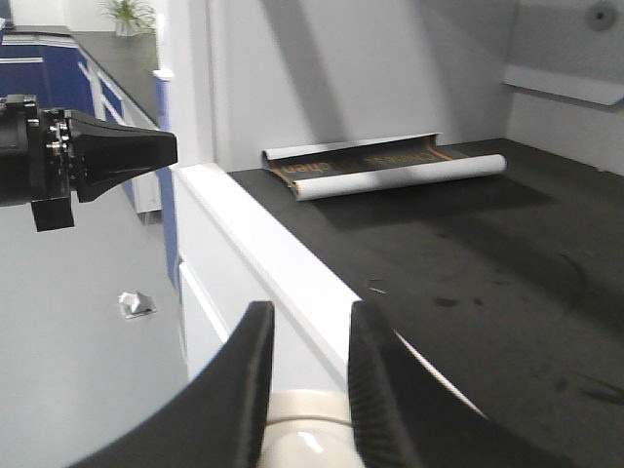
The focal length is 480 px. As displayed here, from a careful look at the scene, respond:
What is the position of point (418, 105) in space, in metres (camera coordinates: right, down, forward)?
(0.223, -0.243, 1.035)

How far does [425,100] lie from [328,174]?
0.324 m

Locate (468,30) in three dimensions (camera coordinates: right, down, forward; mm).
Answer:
(323, -397, 1020)

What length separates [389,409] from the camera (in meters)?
0.074

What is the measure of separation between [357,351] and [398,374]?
10 mm

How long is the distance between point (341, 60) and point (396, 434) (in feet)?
2.945

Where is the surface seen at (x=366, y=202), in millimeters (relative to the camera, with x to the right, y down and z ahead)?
(84, -27, 779)

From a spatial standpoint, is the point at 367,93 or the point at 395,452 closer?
the point at 395,452

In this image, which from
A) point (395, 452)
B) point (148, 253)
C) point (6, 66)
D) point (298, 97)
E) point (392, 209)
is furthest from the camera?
point (6, 66)

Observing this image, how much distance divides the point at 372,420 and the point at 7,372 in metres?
1.737

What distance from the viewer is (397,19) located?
3.039ft

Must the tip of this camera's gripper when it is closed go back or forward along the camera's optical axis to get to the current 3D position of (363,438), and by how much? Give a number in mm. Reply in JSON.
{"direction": "back", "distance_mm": 43}

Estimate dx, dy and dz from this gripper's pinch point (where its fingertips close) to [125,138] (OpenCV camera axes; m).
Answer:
(-0.130, -0.085, 0.210)

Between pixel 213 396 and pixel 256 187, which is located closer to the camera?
pixel 213 396

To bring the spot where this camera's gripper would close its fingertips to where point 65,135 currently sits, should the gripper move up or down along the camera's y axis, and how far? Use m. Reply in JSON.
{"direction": "up", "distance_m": 0.083}

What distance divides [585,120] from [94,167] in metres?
0.998

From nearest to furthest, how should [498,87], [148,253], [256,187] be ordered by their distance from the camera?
[256,187] → [498,87] → [148,253]

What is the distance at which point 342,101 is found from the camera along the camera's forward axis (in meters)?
0.939

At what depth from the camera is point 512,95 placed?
1151mm

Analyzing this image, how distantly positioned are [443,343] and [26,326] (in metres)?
1.661

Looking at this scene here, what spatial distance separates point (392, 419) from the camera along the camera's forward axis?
72 mm

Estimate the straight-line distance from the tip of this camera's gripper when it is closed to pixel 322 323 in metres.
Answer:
0.339

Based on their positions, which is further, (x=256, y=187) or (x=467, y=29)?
(x=467, y=29)

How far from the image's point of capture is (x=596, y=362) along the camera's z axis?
45.1cm

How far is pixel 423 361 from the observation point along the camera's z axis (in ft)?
1.419

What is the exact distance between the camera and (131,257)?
210.6 centimetres

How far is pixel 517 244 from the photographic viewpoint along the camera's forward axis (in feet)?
2.185
